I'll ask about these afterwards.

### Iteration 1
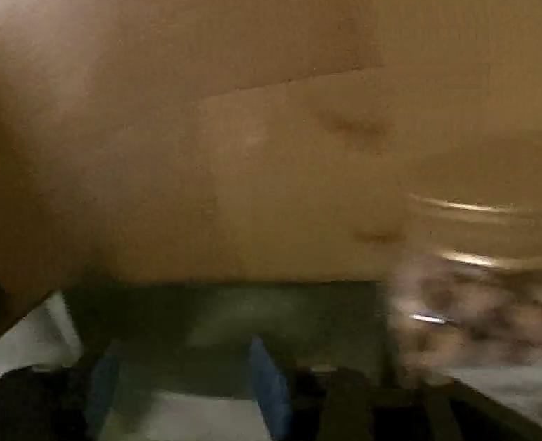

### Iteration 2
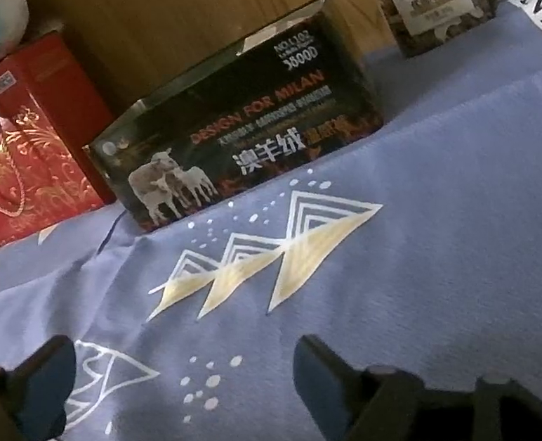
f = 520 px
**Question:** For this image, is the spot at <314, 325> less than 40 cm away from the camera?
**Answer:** yes

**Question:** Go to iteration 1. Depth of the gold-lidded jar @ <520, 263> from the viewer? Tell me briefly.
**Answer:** Maybe 15.8 cm.

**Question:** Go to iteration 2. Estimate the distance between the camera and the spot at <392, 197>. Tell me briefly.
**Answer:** About 25.2 cm from the camera.

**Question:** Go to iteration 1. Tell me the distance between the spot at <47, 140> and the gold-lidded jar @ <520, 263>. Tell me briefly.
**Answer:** About 26.3 cm, straight-line.

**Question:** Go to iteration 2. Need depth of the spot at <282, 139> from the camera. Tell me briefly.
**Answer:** That's 33.8 cm.

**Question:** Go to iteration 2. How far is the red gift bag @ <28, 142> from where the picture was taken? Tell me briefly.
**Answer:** Its depth is about 50.2 cm.

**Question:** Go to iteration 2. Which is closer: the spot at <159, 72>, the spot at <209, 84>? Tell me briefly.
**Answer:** The spot at <209, 84> is closer to the camera.

